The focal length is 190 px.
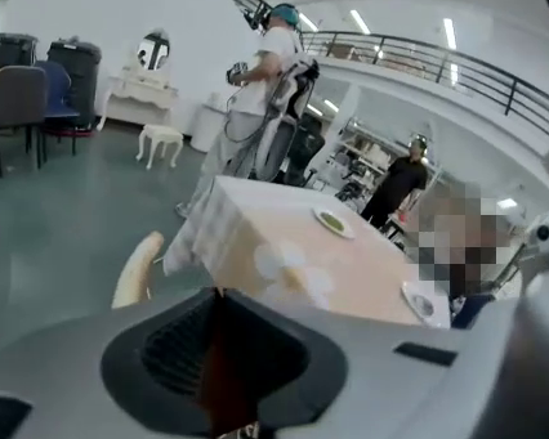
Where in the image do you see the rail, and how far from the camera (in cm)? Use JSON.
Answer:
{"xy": [134, 265], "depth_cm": 24.4}

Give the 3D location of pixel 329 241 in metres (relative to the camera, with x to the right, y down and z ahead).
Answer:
(0.142, 0.057, 0.517)

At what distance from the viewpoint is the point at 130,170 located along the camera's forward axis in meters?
1.438

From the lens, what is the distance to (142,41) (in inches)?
59.94

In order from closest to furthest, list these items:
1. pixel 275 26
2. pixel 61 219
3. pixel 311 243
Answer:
pixel 311 243 < pixel 61 219 < pixel 275 26

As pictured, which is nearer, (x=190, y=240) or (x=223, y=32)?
(x=190, y=240)

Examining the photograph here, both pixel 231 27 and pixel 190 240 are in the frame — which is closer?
pixel 190 240

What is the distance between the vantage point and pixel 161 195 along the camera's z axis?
56.29 inches

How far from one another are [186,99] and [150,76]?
67.5 cm

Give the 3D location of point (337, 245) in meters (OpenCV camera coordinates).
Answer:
(0.164, 0.068, 0.522)

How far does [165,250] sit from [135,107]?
7.866 feet

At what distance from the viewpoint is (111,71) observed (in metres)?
1.487

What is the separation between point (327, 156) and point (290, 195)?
373.2cm

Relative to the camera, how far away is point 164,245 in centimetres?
107.7

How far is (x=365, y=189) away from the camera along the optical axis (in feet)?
12.284

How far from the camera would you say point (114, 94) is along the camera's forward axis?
158.3 cm

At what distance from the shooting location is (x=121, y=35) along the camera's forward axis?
4.238 ft

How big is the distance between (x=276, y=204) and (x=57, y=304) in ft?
3.190
